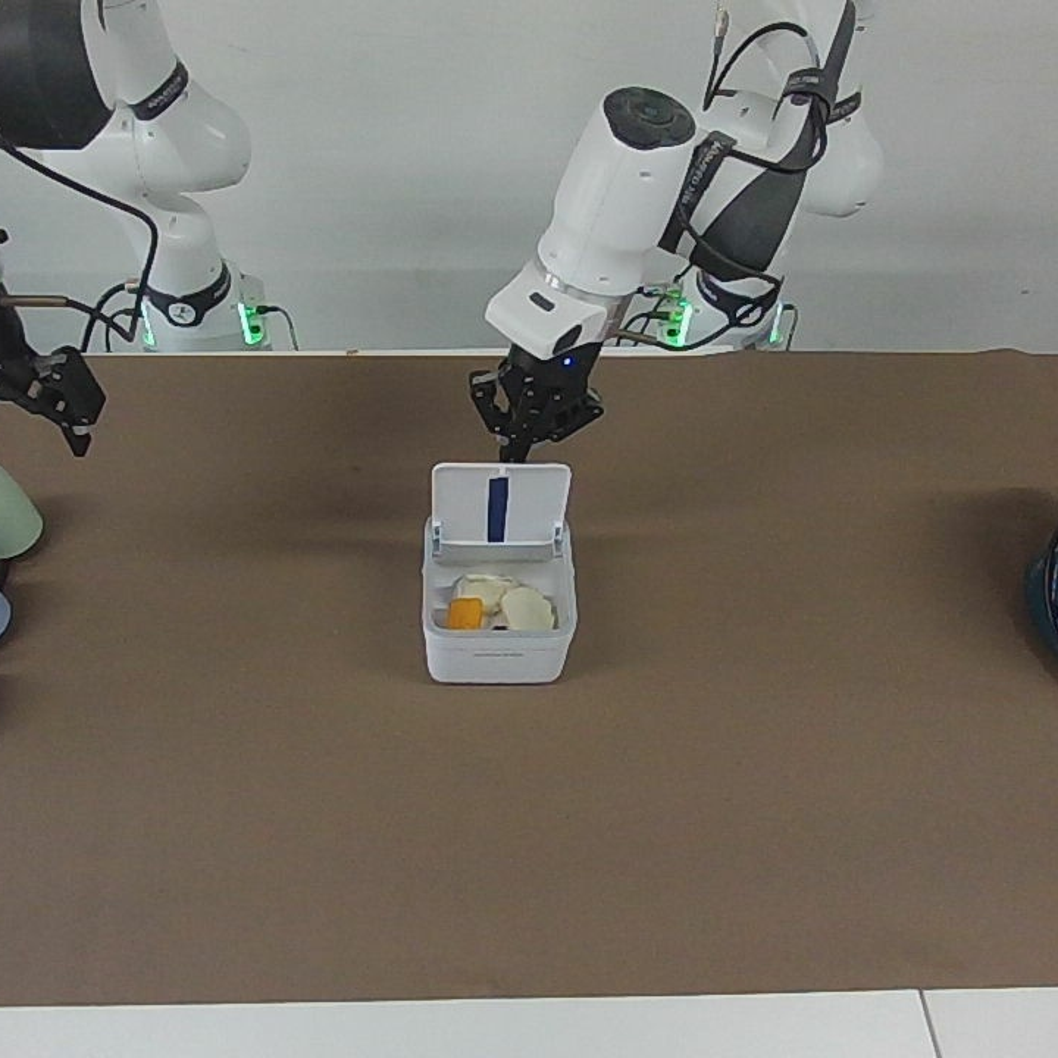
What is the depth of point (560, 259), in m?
0.696
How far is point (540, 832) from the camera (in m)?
0.865
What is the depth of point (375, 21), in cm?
149.0
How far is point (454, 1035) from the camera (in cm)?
76.5
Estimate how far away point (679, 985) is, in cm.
78.8
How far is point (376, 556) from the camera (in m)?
1.046
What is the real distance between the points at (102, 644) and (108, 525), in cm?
16.2
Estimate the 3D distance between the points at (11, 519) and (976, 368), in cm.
124.6
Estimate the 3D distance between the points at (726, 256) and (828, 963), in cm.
62.0
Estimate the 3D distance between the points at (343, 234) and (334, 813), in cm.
129.6
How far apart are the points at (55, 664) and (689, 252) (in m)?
0.755
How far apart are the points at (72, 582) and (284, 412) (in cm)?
33.6
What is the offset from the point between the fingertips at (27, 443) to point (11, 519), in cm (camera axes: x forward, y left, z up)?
24.3, 13.8, -6.0
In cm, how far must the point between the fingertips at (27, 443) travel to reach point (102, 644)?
30.5
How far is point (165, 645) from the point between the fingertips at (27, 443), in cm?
30.6
